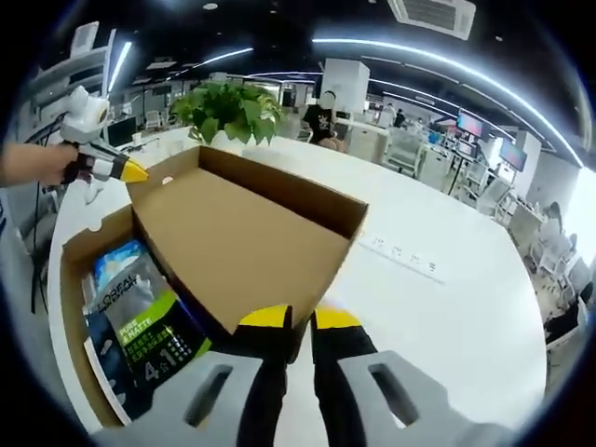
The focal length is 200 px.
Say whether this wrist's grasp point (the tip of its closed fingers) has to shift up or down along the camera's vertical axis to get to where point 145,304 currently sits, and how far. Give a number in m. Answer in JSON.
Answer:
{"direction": "down", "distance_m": 0.021}

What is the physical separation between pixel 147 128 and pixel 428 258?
640.1 centimetres

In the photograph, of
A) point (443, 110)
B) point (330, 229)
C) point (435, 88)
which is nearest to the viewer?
point (330, 229)

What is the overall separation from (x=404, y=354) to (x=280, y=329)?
0.678 ft

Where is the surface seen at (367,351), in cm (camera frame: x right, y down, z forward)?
(2.7, 5.3, 6.2)

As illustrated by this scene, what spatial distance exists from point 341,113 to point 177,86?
533.7 cm

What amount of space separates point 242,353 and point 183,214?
7.74 inches

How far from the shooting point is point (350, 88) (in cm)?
430.5

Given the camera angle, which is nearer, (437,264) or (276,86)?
(437,264)

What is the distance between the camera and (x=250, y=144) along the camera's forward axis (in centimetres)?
88.1

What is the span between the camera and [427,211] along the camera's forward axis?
516 millimetres

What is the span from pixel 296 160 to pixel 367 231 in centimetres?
44.4

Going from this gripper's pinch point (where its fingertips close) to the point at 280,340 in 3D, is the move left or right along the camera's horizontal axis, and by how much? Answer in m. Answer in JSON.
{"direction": "left", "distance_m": 0.019}

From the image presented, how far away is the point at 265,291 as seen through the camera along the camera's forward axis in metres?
0.147

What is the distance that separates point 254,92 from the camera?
19.42 inches

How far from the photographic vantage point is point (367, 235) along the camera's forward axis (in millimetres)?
382

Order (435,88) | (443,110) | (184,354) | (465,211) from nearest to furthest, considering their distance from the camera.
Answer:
(184,354) → (465,211) → (435,88) → (443,110)

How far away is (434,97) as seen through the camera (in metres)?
4.061

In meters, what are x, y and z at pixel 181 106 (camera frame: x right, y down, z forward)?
(-0.369, -0.357, 0.459)

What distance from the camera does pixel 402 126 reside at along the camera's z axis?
477.6cm

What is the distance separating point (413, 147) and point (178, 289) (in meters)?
3.069

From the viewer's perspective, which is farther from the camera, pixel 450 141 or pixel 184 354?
pixel 450 141

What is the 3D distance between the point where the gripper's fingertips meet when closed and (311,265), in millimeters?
44

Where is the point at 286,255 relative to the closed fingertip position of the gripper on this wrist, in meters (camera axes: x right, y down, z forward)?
(-0.023, -0.023, 0.048)

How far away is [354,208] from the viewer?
19.0 cm

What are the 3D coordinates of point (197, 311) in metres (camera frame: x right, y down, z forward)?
(-0.087, 0.079, 0.141)

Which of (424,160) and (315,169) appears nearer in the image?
(315,169)
